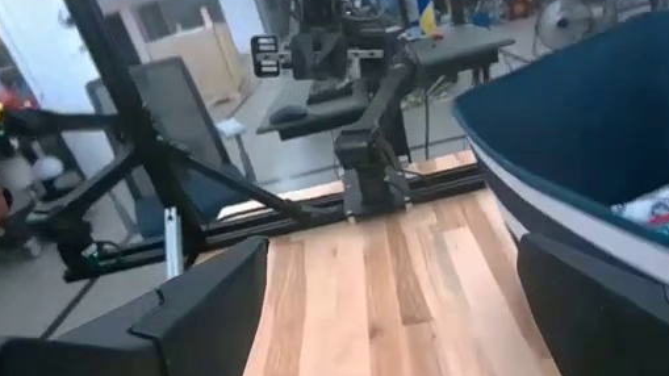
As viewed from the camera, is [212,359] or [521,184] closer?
[212,359]

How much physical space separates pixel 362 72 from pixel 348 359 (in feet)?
1.228

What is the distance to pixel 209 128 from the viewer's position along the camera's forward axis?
2019mm

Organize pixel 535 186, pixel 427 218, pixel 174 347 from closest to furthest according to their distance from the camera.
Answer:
pixel 174 347
pixel 535 186
pixel 427 218

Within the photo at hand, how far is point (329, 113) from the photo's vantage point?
1255 millimetres

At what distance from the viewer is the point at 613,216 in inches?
9.43

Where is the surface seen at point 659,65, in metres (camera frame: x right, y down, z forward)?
(0.385, -0.146, 0.480)

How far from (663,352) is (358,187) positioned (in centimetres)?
79.5

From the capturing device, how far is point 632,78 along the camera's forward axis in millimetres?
496

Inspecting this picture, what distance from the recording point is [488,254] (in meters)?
0.613

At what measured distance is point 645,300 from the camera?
0.222 feet

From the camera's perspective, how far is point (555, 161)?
1.678 feet

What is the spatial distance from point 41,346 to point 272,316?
610 millimetres

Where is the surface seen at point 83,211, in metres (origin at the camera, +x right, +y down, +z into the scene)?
(-0.488, 0.044, 0.849)

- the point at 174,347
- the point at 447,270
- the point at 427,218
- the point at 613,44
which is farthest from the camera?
the point at 427,218

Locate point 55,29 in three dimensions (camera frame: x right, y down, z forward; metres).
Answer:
(-2.185, -1.246, 3.386)

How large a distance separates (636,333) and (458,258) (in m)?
0.578

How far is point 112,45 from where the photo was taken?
0.638 meters

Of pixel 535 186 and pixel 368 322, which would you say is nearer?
pixel 535 186

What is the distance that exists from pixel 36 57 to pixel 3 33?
0.799ft

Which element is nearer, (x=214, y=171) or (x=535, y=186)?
(x=535, y=186)

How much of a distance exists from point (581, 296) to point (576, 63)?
0.508 m

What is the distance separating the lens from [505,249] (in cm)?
61.2
